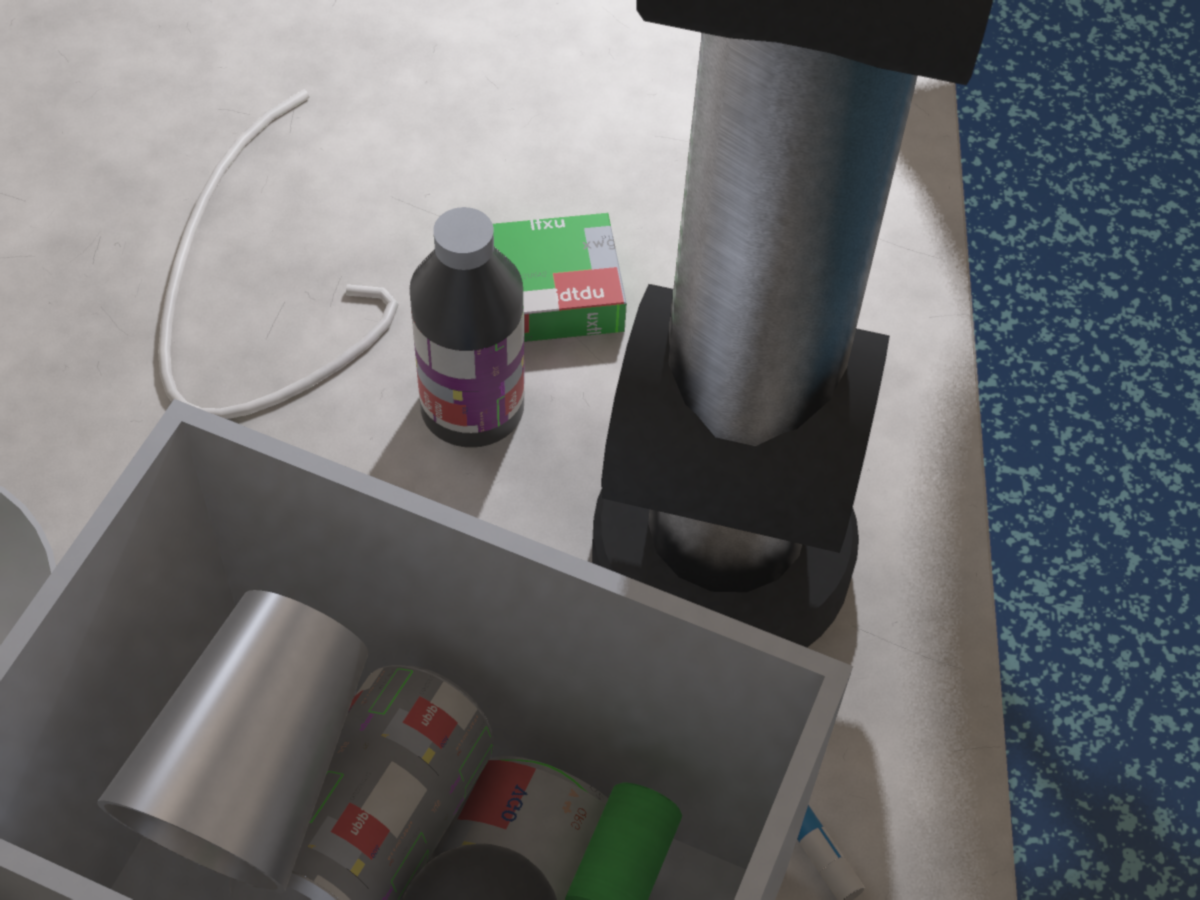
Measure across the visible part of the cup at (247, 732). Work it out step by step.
Real size ≈ 6.6 cm
Opposite edges: (173, 695), (326, 772)
Apparent size = √((326 − 173)² + (772 − 695)²) = 171 px
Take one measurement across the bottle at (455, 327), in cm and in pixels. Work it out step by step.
Real size ≈ 5.7 cm
Opposite edges: (413, 330), (523, 324)
Apparent size = √((523 − 413)² + (330 − 324)²) = 110 px
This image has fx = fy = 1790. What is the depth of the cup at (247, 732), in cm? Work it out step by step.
Distance from the camera = focal length × real size / apparent size = 1790 × 6.6 / 171 = 69.1 cm
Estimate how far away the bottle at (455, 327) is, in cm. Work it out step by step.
Distance from the camera = focal length × real size / apparent size = 1790 × 5.7 / 110 = 92.8 cm
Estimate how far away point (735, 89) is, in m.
0.645
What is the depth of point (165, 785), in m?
0.658
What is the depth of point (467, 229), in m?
0.891
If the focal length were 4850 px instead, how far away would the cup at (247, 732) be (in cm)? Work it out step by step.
Distance from the camera = focal length × real size / apparent size = 4850 × 6.6 / 171 = 187.2 cm
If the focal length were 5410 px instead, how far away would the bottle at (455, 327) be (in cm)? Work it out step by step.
Distance from the camera = focal length × real size / apparent size = 5410 × 5.7 / 110 = 280.3 cm
